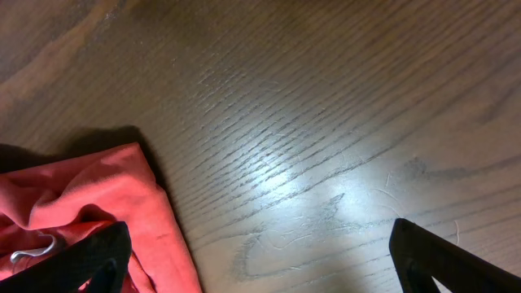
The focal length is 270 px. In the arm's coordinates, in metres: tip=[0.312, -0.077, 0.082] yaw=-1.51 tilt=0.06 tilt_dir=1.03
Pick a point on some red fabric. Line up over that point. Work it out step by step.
Red fabric: pixel (66, 196)
Spot straight below the gripper: (265, 143)
Gap right in the image: about -0.141 m
Gap up in the image: about -0.038 m
Image right, in the arm's axes = (cos(yaw), sin(yaw)) = (cos(-1.51), sin(-1.51)) = (0.061, -0.998)
Image up, in the arm's axes = (-sin(yaw), cos(yaw)) = (0.998, 0.061)
Move = gap right * image right + gap up * image up = -0.141 * (0.061, -0.998) + (-0.038) * (0.998, 0.061) = (-0.047, 0.138) m
Goal = tip + move = (0.312, -0.077) + (-0.047, 0.138) = (0.265, 0.061) m
Distance to move = sqrt((-0.047)^2 + 0.138^2) = 0.146 m
Already lined up (within 0.02 m)? 0.146 >= 0.02, so no
